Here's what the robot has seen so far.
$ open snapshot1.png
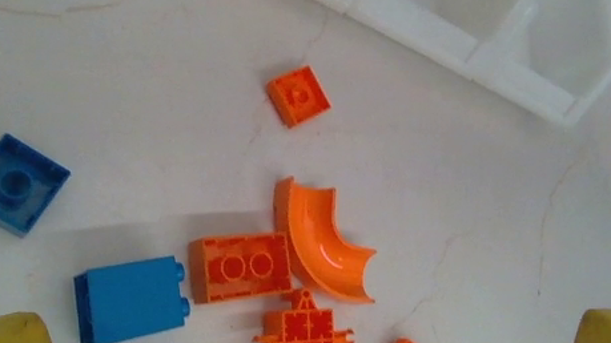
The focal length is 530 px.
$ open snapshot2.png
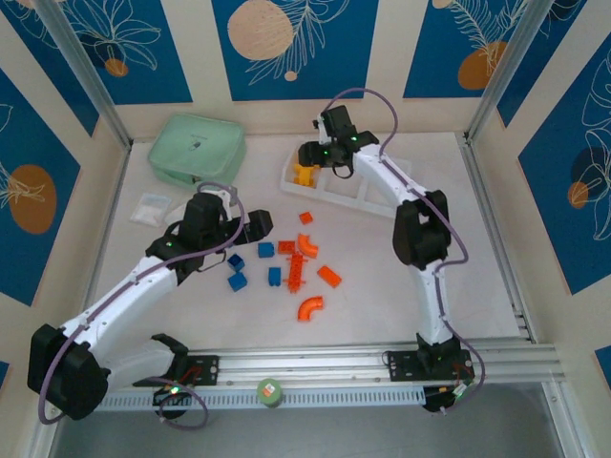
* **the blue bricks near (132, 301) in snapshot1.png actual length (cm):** 4
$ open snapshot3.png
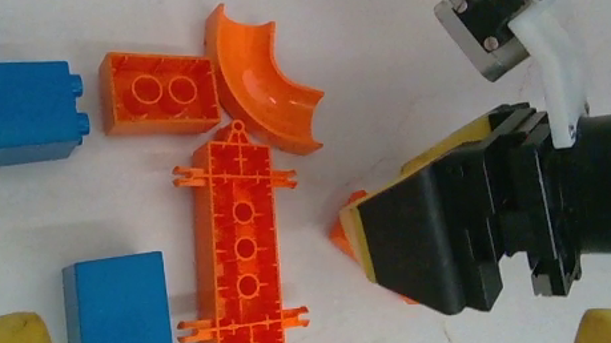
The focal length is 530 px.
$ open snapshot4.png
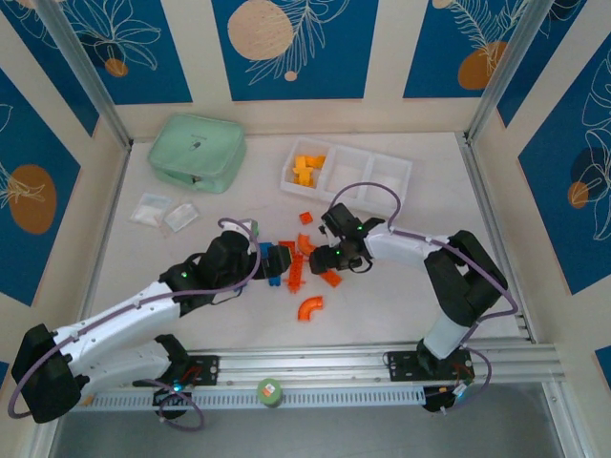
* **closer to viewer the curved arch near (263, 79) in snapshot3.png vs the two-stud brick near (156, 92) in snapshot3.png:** two-stud brick
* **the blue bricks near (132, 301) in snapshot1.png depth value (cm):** 22
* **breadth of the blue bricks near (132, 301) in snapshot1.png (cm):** 3
